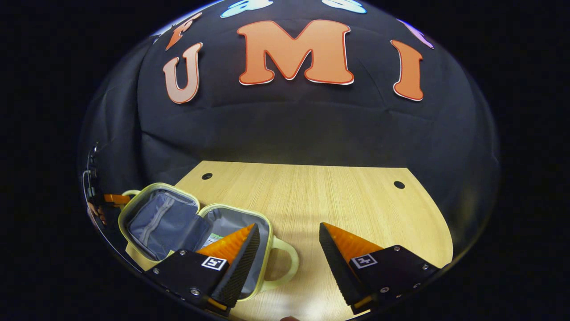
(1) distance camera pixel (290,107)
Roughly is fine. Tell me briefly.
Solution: Pixel (290,107) lies at roughly 43cm from the camera.
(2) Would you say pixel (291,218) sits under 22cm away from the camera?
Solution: Nope
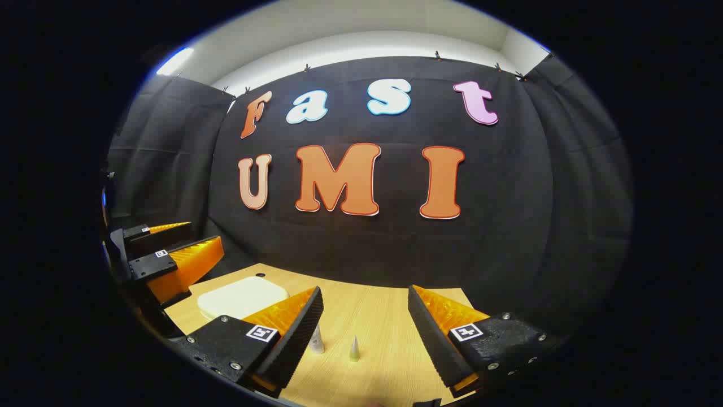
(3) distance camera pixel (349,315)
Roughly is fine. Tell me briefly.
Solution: Pixel (349,315) lies at roughly 54cm from the camera.
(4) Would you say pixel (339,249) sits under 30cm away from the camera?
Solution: Nope
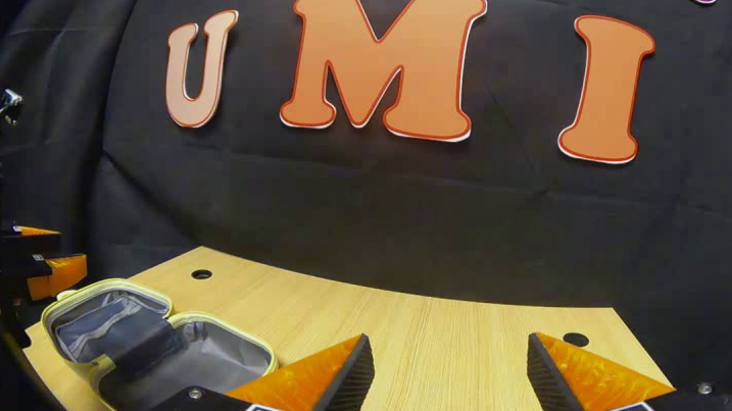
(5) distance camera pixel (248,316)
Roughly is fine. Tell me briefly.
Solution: Pixel (248,316) lies at roughly 58cm from the camera.
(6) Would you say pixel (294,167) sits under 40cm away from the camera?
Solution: Nope
